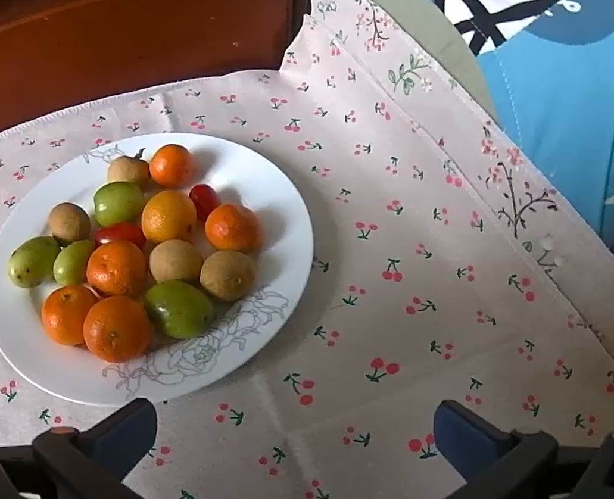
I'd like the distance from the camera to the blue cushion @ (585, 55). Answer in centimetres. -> 15.3 centimeters
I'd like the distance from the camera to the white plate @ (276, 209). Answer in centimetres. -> 27.1 centimeters
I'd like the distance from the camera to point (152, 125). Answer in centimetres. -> 34.0 centimeters
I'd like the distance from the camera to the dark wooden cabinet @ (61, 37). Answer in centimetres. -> 29.6 centimeters
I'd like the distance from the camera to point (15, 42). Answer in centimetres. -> 27.8 centimeters
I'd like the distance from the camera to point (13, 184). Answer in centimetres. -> 29.0 centimeters
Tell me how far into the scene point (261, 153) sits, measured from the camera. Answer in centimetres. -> 32.6 centimeters
